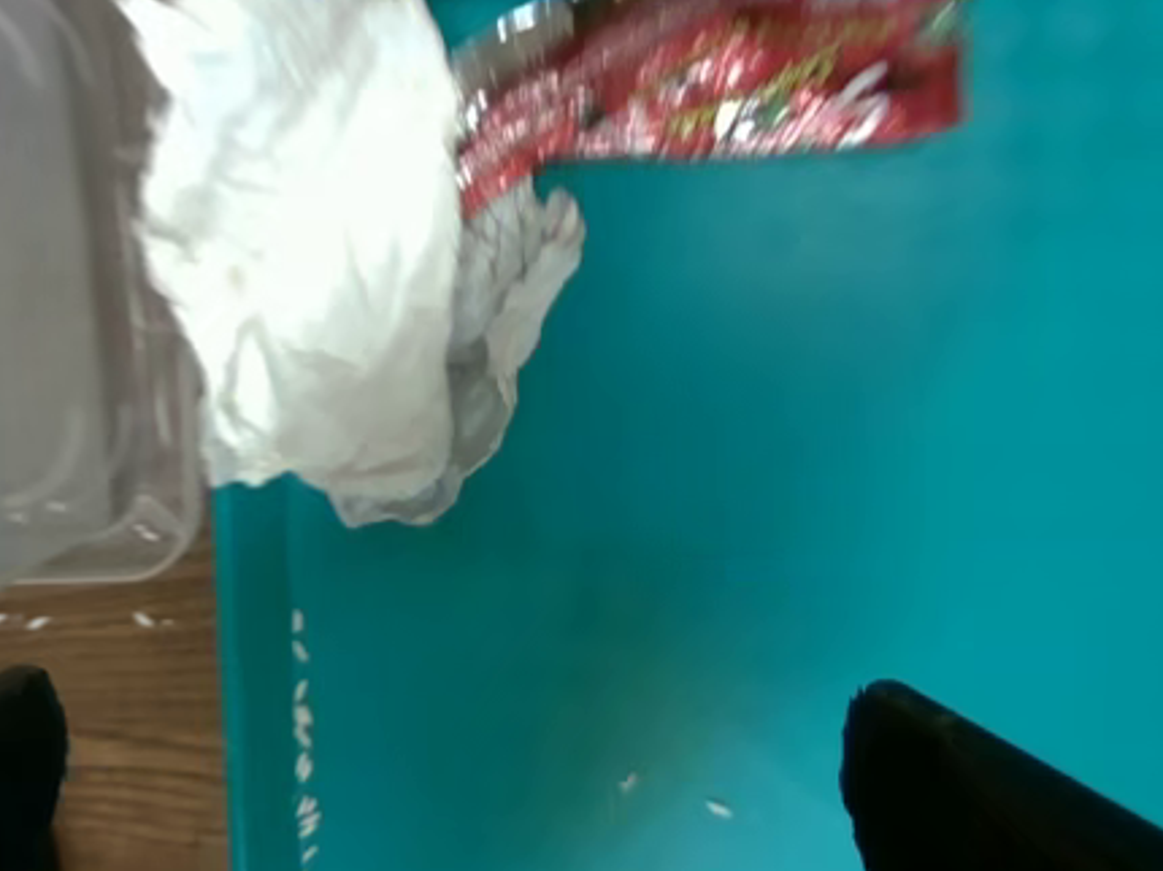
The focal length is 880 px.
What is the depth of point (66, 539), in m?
0.265
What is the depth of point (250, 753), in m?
0.248
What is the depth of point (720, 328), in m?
0.219
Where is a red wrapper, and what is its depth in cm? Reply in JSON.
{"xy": [774, 50], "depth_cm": 18.7}
